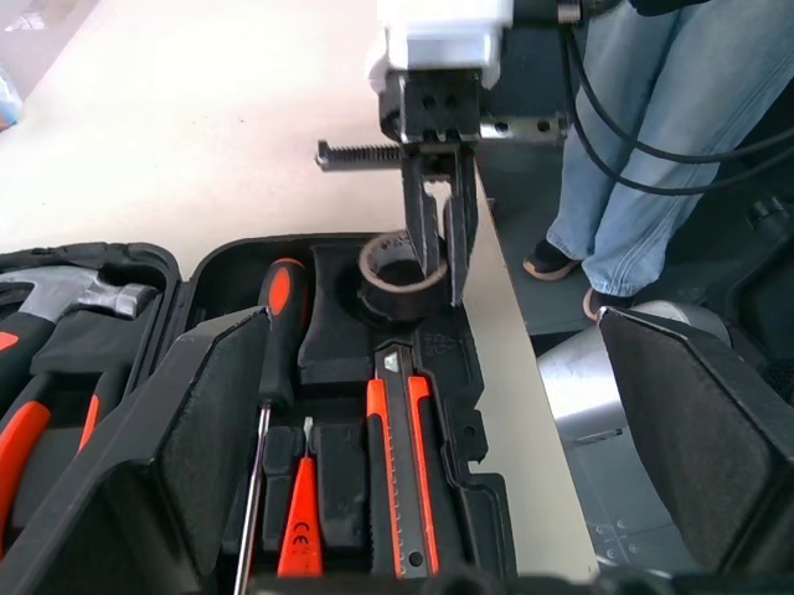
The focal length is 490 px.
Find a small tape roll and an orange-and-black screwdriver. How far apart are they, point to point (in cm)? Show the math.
Small tape roll: pixel (398, 294), depth ≈ 24.2 cm
Orange-and-black screwdriver: pixel (285, 288), depth ≈ 25.7 cm
Gap across the image ≈ 5.9 cm
Depth gap = 25.7 - 24.2 = 1.5 cm
Straight-line distance = sqrt(gap across the image^2 + depth gap^2) = sqrt(5.9^2 + 1.5^2) = 6.1 cm
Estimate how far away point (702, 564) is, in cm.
6.9
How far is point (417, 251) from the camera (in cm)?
24.5
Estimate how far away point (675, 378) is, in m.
0.08
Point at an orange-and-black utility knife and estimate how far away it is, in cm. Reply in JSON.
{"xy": [412, 507], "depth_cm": 18.5}
